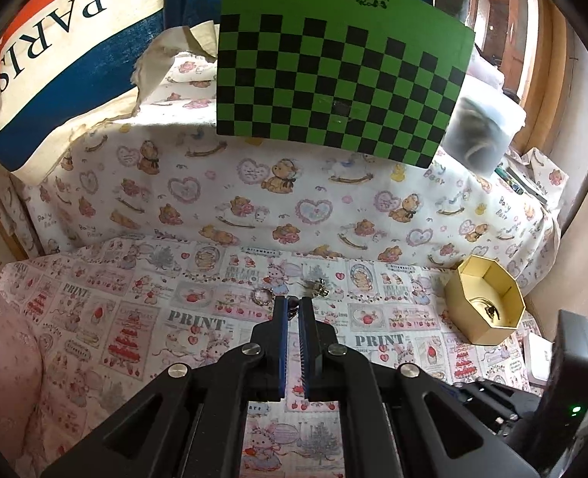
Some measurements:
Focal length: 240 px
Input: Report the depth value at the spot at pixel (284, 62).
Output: I'd estimate 116 mm.
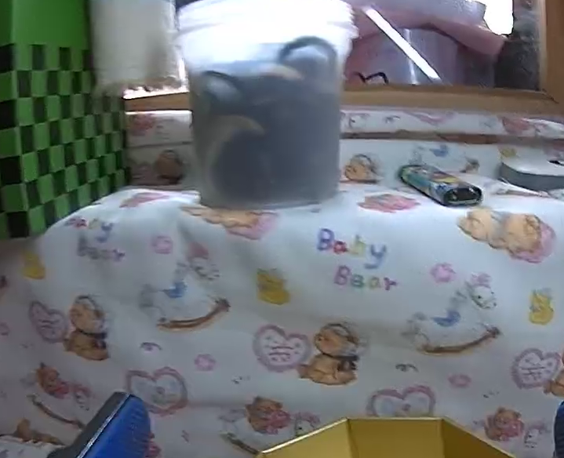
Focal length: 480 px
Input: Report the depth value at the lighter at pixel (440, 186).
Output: I'd estimate 230 mm.
